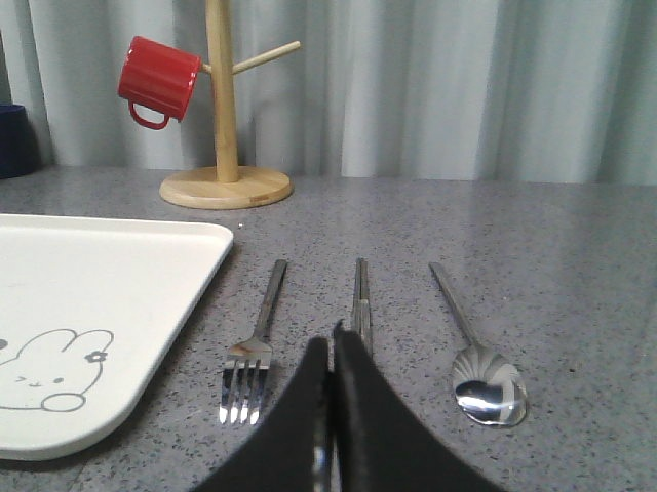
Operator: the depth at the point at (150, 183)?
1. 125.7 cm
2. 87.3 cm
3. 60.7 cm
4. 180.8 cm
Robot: 3
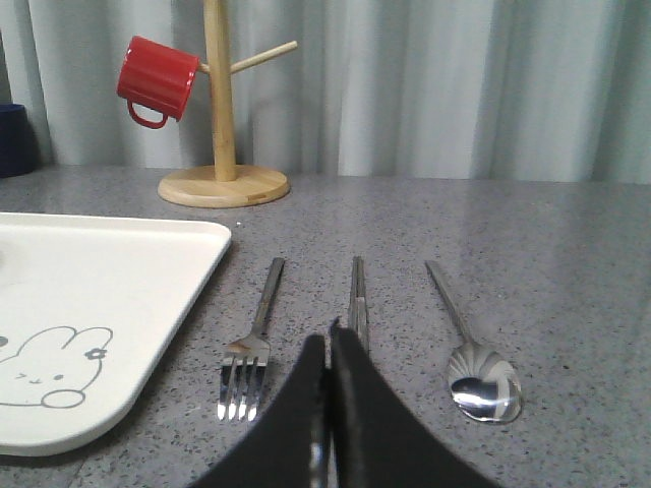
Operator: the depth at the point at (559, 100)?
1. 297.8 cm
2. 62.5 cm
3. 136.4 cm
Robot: 2
